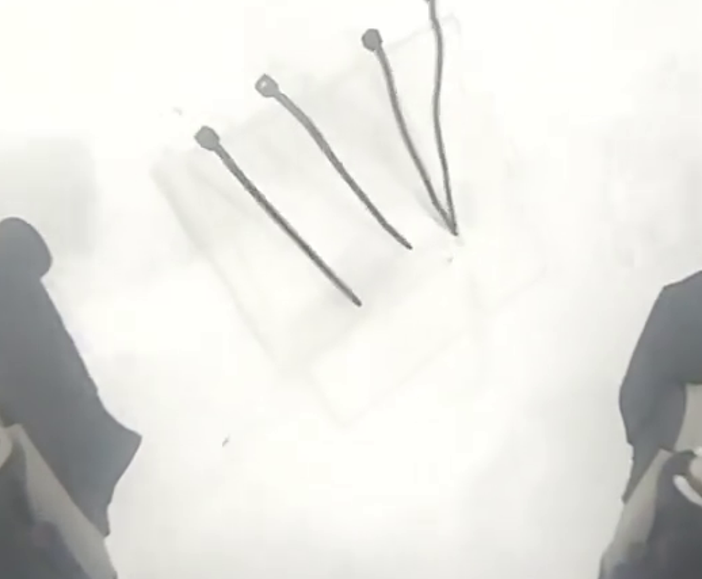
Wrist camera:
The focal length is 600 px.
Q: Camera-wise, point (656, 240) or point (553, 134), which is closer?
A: Point (553, 134)
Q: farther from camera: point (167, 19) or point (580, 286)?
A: Point (580, 286)
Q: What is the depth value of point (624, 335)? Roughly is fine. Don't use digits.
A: Thirty centimetres
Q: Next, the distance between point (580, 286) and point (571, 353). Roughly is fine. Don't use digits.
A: Three centimetres
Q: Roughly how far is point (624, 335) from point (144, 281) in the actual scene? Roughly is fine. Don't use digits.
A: Twenty-three centimetres
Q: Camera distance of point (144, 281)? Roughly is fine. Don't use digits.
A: Nineteen centimetres
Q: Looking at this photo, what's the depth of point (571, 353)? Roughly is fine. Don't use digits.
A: Twenty-eight centimetres
